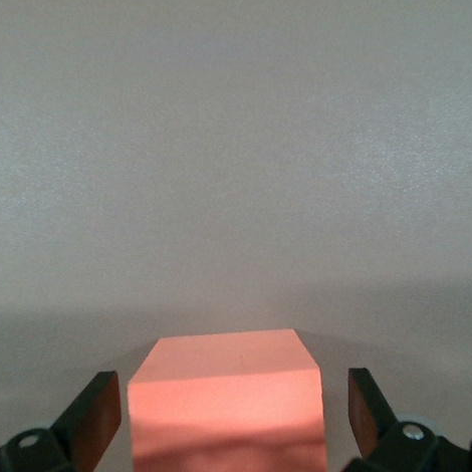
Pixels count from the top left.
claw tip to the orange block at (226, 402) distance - 0.044 meters
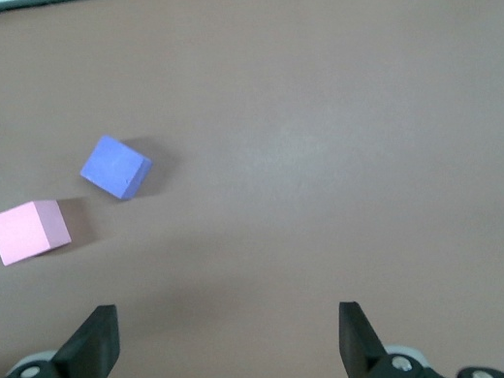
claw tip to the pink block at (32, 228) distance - 0.386 meters
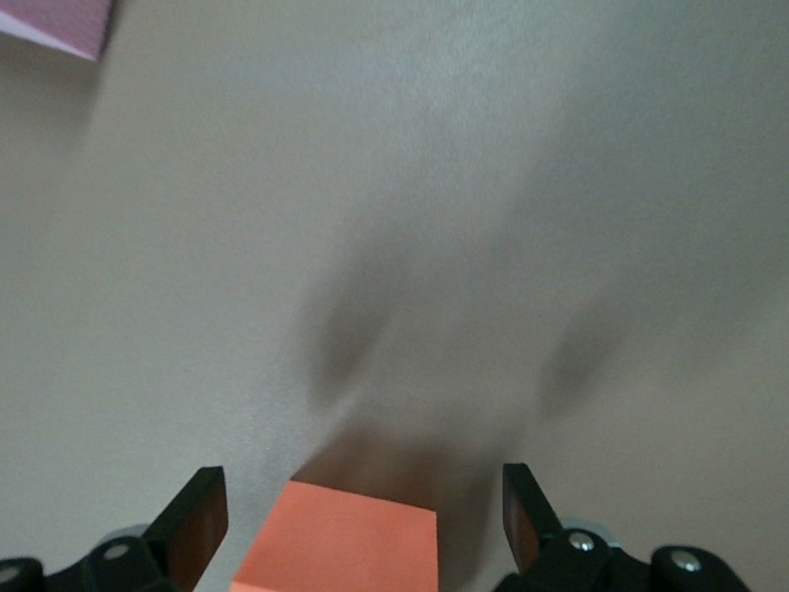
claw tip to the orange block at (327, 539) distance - 0.025 meters
